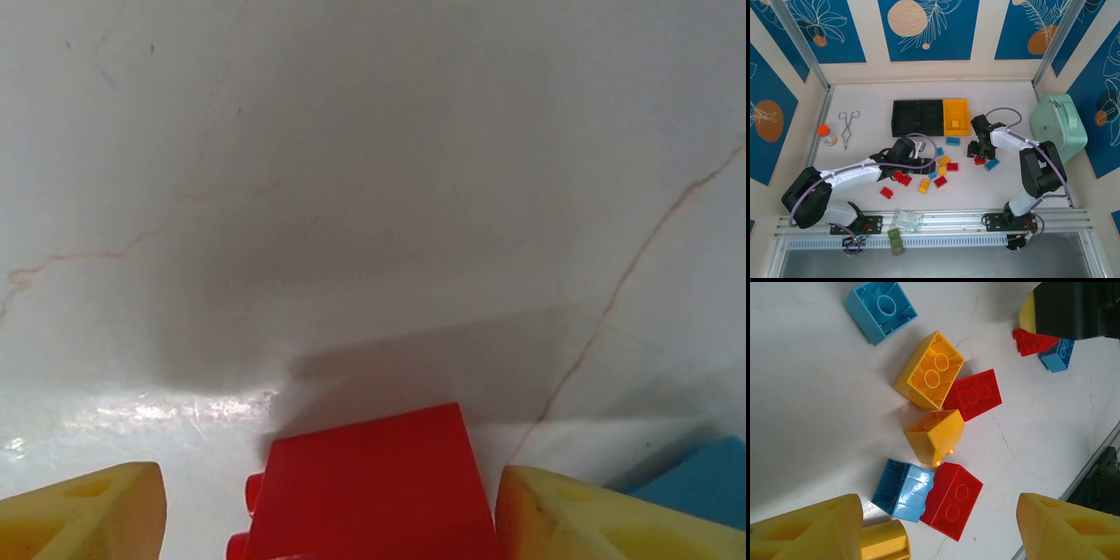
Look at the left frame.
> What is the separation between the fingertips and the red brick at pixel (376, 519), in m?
Close to 0.010 m.
